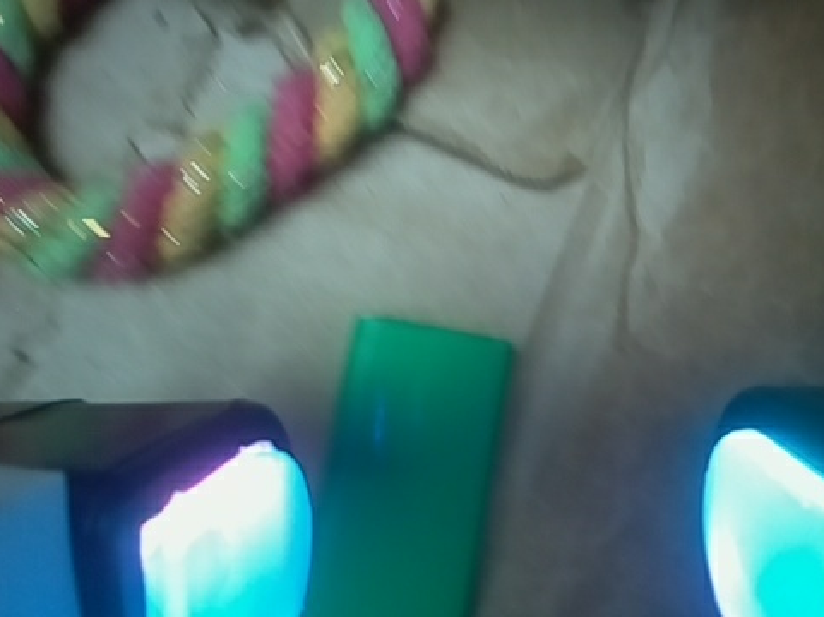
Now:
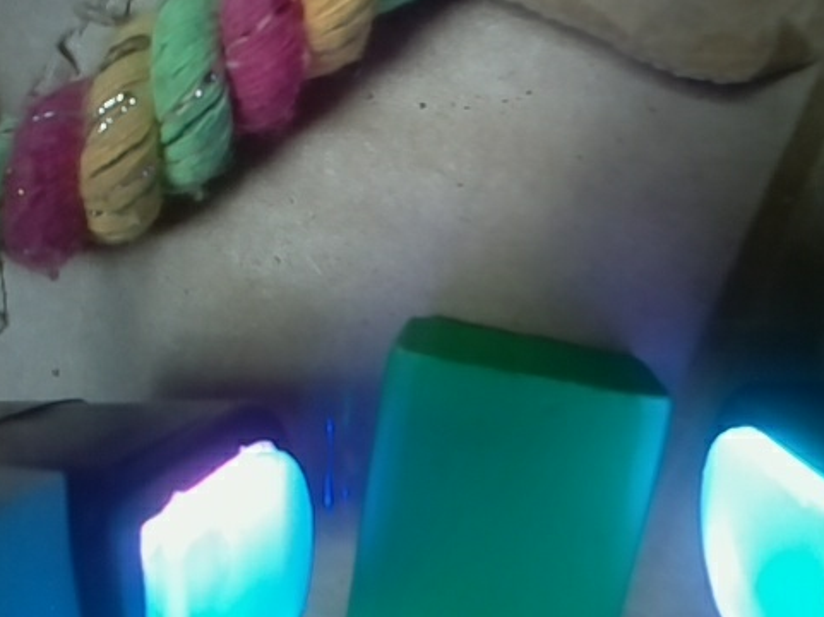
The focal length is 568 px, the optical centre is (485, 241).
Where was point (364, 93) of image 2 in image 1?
[335, 182]
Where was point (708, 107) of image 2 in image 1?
[533, 196]
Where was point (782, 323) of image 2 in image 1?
[583, 319]
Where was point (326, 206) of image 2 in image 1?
[307, 249]
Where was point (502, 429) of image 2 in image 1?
[423, 364]
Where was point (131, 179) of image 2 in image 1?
[200, 220]
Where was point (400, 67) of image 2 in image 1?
[358, 169]
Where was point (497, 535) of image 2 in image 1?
[420, 433]
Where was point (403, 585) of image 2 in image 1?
[360, 473]
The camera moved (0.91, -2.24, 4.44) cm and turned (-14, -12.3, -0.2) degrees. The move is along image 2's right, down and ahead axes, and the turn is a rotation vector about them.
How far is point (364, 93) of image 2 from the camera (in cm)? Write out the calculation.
Same point in image 1: (335, 182)
Lens distortion: small
With the camera's turn undone = (335, 182) rotated by (14, 12.3, 0.2) degrees = (457, 39)
Disparity in x = 457 - 364 = 93 px
Pixels from centre = 457 - 485 = -28 px
Depth = (focal length * move right - pixels from centre * move ahead) / disparity = (568 * 0.91 - (-28) * 4.44) / 93 = (516.88 - (-124.32)) / 93 = 641.2 / 93 = 6.9 cm
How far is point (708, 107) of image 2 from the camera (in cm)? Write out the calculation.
Same point in image 1: (533, 196)
Lens distortion: small
With the camera's turn undone = (533, 196) rotated by (14, 12.3, 0.2) degrees = (667, 45)
Disparity in y = 45 - 107 = -62 px
Pixels from centre = 45 - 241 = -196 px
Depth = (focal length * move down - pixels from centre * move ahead) / disparity = (568 * (-2.24) - (-196) * 4.44) / (-62) = (-1272.32 - (-870.24)) / (-62) = -402.08 / (-62) = 6.5 cm
